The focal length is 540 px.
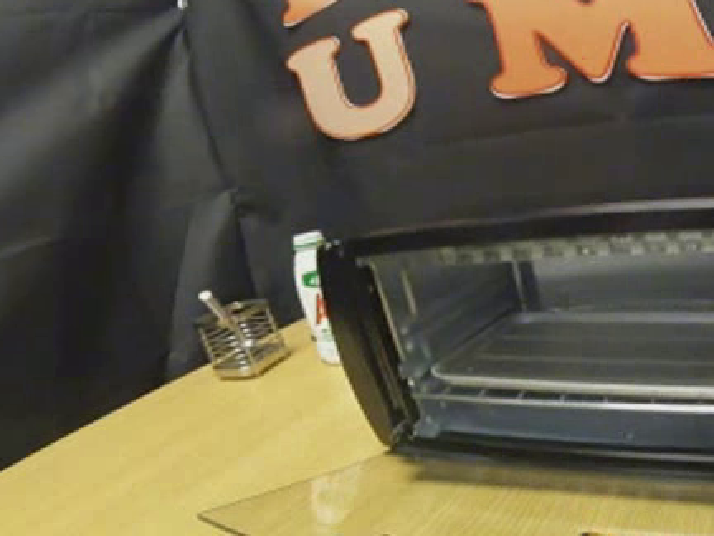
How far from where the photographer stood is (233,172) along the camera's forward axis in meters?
1.425

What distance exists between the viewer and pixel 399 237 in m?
0.318

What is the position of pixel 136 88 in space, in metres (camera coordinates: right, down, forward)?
(-0.602, -0.554, 1.272)

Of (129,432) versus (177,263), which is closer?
(129,432)

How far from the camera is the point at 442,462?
370mm

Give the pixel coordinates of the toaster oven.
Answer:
(666, 338)

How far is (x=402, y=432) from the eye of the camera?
369 millimetres

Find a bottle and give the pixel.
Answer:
(313,288)

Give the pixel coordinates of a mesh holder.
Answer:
(240, 338)

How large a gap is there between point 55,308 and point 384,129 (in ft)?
2.790

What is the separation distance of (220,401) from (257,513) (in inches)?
13.86

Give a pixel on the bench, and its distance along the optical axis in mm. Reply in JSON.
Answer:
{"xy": [114, 520], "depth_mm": 409}

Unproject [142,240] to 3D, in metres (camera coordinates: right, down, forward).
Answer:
(-0.546, -0.097, 1.303)

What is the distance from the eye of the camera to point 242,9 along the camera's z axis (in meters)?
1.198

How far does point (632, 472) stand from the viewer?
0.252 metres

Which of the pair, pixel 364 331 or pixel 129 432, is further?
pixel 129 432

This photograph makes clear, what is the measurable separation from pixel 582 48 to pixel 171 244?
106.6 cm

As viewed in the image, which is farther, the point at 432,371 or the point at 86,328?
the point at 86,328

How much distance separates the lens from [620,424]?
0.286 m

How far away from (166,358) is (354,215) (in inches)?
25.15

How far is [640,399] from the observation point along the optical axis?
270 millimetres
